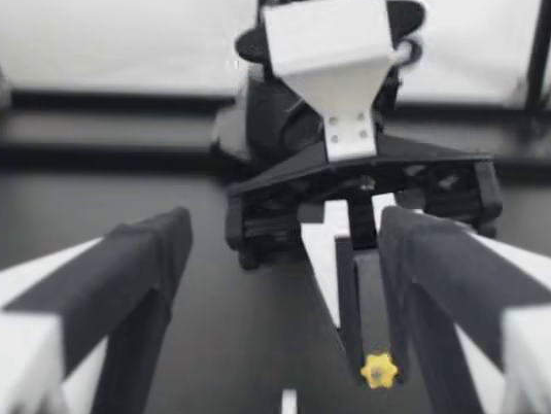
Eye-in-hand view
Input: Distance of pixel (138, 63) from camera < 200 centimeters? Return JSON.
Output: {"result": true}
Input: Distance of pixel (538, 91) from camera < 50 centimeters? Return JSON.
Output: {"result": false}
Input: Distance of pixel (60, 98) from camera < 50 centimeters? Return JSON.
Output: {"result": false}
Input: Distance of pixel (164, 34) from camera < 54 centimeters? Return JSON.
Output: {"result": false}
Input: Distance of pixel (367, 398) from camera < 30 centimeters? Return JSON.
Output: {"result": false}
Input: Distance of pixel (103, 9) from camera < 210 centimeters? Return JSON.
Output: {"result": true}
